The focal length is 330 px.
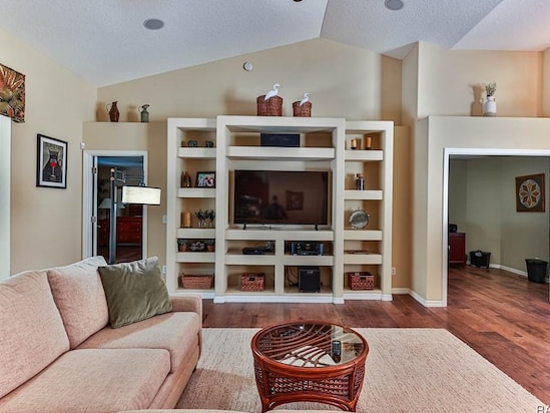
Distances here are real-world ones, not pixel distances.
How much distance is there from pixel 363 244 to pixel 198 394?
3.36 metres

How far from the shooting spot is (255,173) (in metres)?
4.64

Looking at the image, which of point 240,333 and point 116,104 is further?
point 116,104

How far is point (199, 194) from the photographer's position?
182 inches

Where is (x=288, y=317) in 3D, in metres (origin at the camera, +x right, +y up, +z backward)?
(0.16, -1.31, -3.85)

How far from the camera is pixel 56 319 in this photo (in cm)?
184

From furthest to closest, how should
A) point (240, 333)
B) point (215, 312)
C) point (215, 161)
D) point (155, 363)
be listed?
1. point (215, 161)
2. point (215, 312)
3. point (240, 333)
4. point (155, 363)

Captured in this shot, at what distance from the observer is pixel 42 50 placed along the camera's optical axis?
12.7 feet

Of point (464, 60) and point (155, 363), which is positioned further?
point (464, 60)

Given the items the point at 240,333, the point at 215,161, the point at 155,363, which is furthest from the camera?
the point at 215,161

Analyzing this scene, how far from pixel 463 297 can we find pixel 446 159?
1.99 metres

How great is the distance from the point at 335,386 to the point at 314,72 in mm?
4397

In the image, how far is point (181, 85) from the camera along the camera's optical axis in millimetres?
5031

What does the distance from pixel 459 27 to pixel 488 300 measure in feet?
11.9

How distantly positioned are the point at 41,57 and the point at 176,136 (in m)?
1.68

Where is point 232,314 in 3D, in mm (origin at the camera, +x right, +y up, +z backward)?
(-500, -1295, -3949)

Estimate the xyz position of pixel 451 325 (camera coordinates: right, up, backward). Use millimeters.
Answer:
(1934, -1301, -3489)

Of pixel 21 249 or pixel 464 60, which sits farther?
pixel 464 60

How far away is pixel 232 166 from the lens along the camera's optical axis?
190 inches

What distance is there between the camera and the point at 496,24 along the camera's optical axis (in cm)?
389

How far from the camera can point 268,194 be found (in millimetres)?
4630

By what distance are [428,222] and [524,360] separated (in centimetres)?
188

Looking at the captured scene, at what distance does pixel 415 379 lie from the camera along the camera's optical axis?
2.38 metres
